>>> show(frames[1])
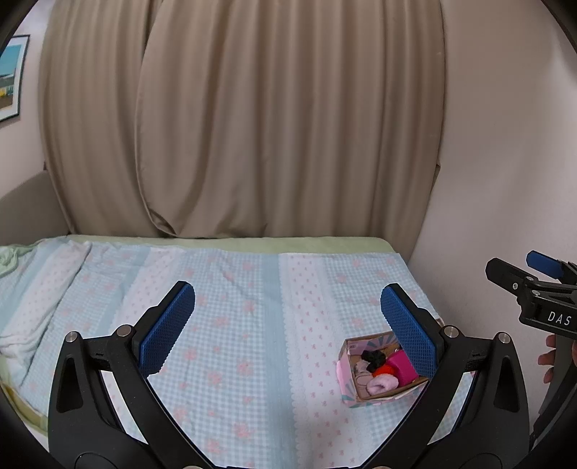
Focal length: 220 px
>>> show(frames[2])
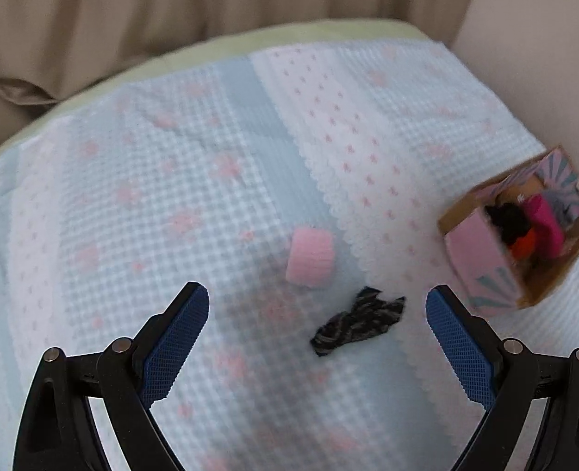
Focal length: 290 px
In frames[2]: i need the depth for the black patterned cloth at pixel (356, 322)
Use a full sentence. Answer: In camera coordinates, the black patterned cloth at pixel (356, 322) has a depth of 32.8 cm.
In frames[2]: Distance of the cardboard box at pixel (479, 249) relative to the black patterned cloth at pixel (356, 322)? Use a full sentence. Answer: The actual distance between the black patterned cloth at pixel (356, 322) and the cardboard box at pixel (479, 249) is close to 18.3 cm.
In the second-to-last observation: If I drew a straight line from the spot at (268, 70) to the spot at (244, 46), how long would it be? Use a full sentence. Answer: The real-world distance between the spot at (268, 70) and the spot at (244, 46) is approximately 13.7 cm.
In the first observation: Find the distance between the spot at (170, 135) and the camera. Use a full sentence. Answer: Seen from the camera, the spot at (170, 135) lies at a depth of 71.6 cm.
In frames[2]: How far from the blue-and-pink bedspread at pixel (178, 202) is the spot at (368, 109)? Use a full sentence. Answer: The blue-and-pink bedspread at pixel (178, 202) lies at a distance from the spot at (368, 109) of about 35.9 cm.
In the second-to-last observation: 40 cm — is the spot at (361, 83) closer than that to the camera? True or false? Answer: False.
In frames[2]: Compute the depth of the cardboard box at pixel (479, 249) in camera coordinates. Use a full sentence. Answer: From the look of it, the cardboard box at pixel (479, 249) is 30.5 cm from the camera.
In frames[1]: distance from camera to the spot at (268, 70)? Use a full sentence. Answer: In camera coordinates, the spot at (268, 70) has a depth of 68.9 cm.
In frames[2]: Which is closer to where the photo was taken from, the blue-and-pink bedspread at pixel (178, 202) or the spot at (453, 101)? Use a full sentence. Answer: Of the blue-and-pink bedspread at pixel (178, 202) and the spot at (453, 101), the one in front from the camera's view is the blue-and-pink bedspread at pixel (178, 202).
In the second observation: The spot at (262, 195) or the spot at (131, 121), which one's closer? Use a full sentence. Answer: Between the spot at (262, 195) and the spot at (131, 121), the nearer to the camera turns out to be the spot at (262, 195).
